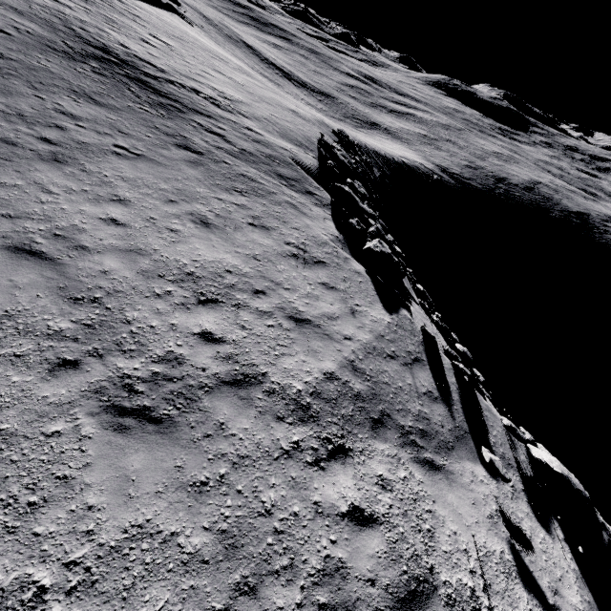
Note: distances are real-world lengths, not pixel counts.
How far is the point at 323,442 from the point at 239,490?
5.62ft

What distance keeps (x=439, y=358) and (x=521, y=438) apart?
2786mm

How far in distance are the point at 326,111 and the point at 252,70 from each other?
1869 centimetres

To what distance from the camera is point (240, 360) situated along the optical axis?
6066 millimetres

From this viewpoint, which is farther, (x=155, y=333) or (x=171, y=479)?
(x=155, y=333)

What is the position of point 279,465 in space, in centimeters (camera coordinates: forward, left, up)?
(492, 42, -258)

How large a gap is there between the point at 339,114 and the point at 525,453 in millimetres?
73734

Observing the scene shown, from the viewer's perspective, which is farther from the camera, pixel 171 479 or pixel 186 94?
pixel 186 94

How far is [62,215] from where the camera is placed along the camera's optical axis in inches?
279

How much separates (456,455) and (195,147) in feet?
44.8

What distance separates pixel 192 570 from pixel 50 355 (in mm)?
3823

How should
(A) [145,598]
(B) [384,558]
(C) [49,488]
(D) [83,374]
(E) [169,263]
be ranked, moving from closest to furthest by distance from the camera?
(A) [145,598] → (C) [49,488] → (B) [384,558] → (D) [83,374] → (E) [169,263]

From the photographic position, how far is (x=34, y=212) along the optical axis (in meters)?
6.85

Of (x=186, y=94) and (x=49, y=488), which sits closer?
(x=49, y=488)

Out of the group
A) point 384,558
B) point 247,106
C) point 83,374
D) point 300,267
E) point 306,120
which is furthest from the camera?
point 306,120

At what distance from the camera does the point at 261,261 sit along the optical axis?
866cm

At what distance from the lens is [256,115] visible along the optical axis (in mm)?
18656

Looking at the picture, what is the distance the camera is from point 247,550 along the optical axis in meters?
4.04

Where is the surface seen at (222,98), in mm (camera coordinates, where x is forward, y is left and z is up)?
(18188, 4916, 12305)

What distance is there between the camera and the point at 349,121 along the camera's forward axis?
214ft

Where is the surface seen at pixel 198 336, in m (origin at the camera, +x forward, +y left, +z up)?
(6.10, 2.15, -0.62)

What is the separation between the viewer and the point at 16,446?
397cm

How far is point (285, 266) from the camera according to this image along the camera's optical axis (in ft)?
29.3
